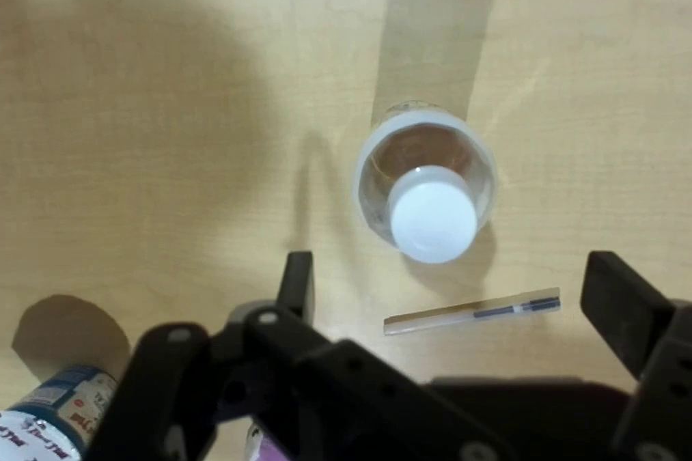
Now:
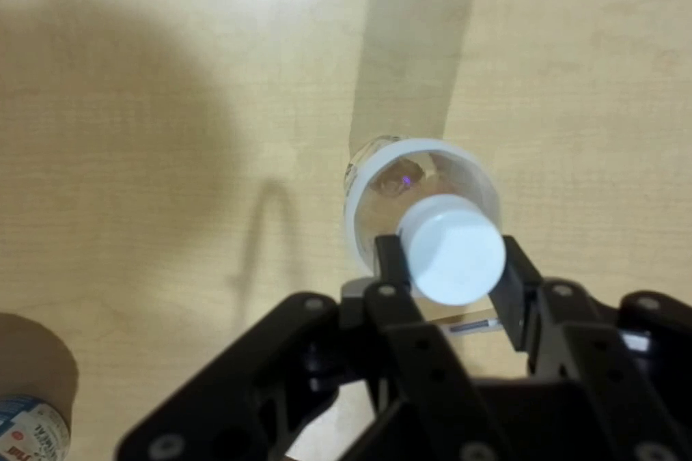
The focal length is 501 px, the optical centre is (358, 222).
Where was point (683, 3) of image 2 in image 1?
out of view
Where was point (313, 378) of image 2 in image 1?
on the gripper
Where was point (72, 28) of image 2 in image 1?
[101, 32]
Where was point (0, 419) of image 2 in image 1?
[64, 388]
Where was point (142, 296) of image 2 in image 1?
[181, 281]
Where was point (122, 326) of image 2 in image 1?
[166, 308]
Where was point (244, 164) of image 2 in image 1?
[267, 156]
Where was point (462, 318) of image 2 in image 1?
[485, 304]
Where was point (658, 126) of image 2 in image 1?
out of view
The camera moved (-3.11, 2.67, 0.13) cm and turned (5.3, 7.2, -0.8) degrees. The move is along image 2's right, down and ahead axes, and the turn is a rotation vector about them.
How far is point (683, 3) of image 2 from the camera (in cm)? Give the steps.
In image 1: out of view, so can't triangulate
Depth ≈ 37.0 cm
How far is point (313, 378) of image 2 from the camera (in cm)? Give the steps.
In image 1: it moves with the camera, so can't triangulate
Depth ≈ 11.8 cm
